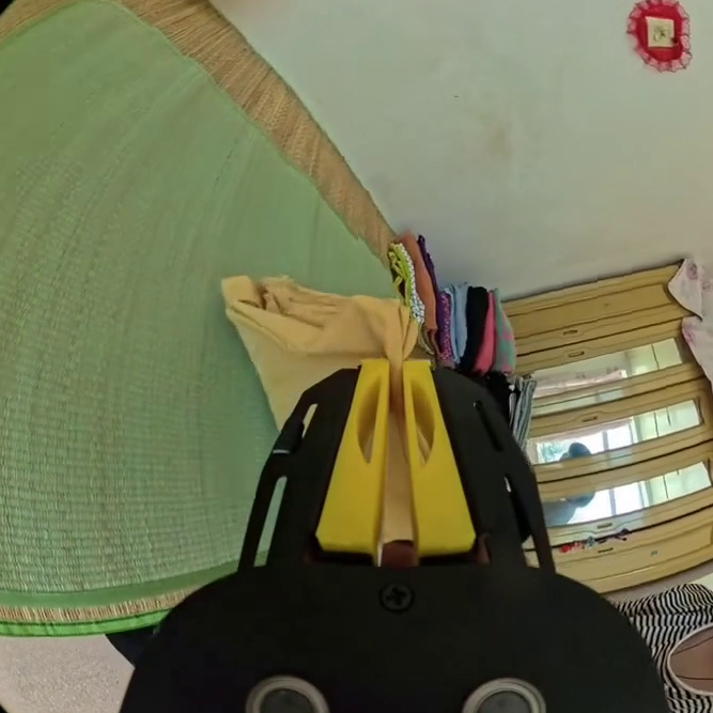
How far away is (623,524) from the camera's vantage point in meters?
1.151

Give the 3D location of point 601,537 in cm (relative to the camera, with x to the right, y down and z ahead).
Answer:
(145.4, 110.4, 121.6)

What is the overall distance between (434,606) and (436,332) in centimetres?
108.9

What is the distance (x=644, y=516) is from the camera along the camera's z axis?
1088mm

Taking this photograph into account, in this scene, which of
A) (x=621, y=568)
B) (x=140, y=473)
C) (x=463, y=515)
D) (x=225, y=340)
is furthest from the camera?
(x=621, y=568)

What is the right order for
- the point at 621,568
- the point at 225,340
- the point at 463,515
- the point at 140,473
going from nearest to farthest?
1. the point at 463,515
2. the point at 140,473
3. the point at 225,340
4. the point at 621,568

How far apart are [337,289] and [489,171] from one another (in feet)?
2.491

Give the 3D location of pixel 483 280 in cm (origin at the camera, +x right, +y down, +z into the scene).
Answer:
(73.7, -45.4, 163.3)

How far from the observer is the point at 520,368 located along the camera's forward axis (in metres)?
1.714

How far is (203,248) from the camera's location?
39.3 centimetres

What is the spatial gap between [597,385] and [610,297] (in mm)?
593

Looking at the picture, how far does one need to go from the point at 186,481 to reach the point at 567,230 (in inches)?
65.88

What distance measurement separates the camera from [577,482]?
55.01 inches

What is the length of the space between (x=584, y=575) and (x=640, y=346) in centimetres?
151.9

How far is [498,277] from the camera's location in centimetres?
160.3

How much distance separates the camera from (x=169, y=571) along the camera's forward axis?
0.767 feet

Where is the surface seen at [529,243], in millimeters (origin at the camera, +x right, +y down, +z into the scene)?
(852, -584, 1290)

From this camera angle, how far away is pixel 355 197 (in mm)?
934

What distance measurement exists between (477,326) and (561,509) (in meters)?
1.327

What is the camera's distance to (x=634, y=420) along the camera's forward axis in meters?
1.297

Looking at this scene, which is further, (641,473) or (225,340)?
(641,473)

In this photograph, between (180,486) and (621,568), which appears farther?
(621,568)
